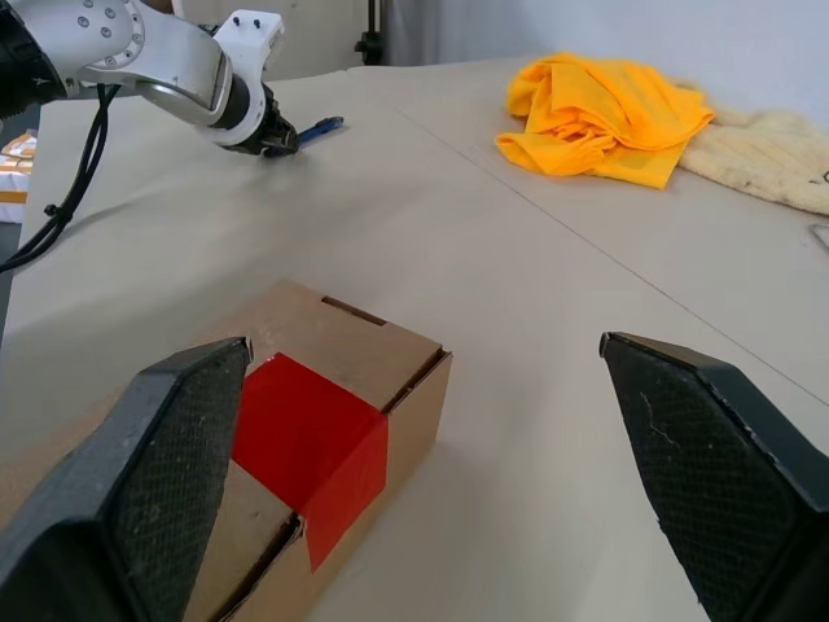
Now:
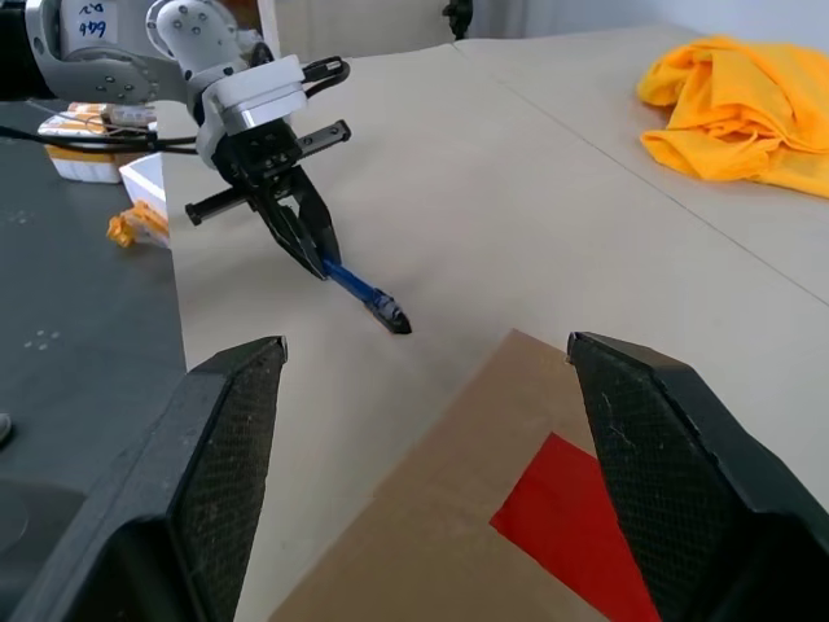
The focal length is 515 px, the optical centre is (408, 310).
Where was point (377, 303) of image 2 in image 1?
moved
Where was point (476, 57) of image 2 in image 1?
[364, 81]
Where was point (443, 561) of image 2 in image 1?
hidden
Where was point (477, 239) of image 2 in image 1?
[321, 229]
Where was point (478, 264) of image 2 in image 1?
[316, 250]
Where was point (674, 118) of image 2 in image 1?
[529, 124]
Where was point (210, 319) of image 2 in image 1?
[43, 306]
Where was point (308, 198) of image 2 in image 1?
moved
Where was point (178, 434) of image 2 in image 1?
on the gripper
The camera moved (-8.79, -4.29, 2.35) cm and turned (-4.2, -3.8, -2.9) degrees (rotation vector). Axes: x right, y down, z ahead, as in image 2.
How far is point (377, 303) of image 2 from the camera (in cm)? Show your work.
Match in image 1: it moved, so can't triangulate
Depth ≈ 30.3 cm
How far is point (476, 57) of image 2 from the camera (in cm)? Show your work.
Match in image 1: (364, 81)
Lens distortion: small
With the camera's turn undone = (364, 81) rotated by (4.2, 3.8, 2.9) degrees = (410, 34)
Parallax in x = 410 - 476 = -66 px
Pixels from centre = 410 - 408 = 2 px
Depth = (focal length * move right - pixels from centre * move ahead) / parallax = (515 * (-8.79) - 2 * 2.35) / (-66) = (-4526.85 - 4.7) / (-66) = -4531.55 / (-66) = 68.7 cm
